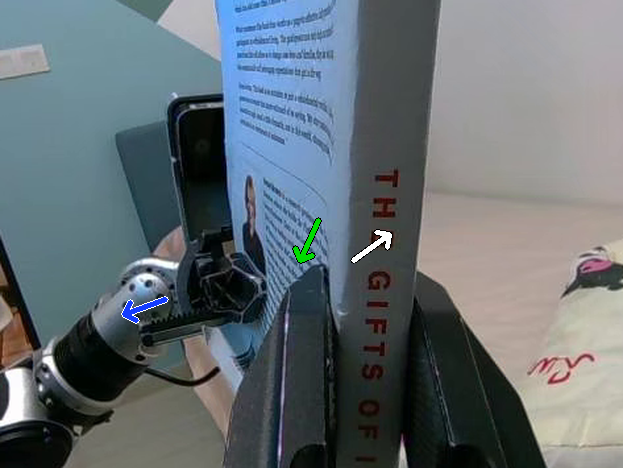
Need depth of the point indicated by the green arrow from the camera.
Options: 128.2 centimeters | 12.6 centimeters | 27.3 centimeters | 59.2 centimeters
12.6 centimeters
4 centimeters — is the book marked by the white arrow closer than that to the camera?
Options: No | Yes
No
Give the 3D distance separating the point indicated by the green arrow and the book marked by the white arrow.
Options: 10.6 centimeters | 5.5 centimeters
5.5 centimeters
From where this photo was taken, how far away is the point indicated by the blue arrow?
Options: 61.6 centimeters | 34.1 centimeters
34.1 centimeters
